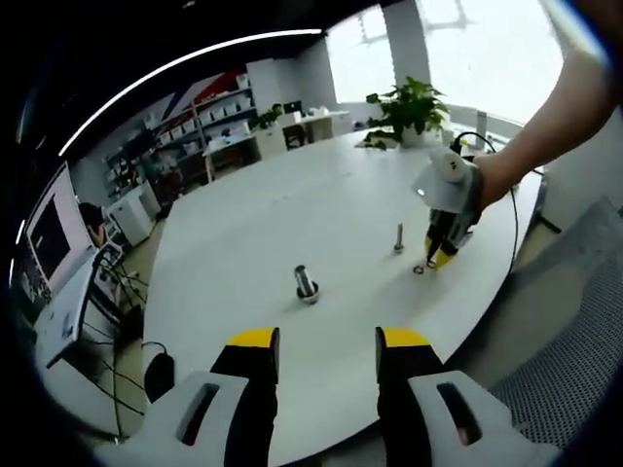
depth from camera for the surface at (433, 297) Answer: Approx. 273 mm
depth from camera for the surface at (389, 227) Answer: Approx. 421 mm
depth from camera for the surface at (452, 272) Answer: Approx. 298 mm
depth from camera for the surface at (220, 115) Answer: Approx. 3793 mm
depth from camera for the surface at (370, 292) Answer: Approx. 306 mm
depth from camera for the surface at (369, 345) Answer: Approx. 238 mm
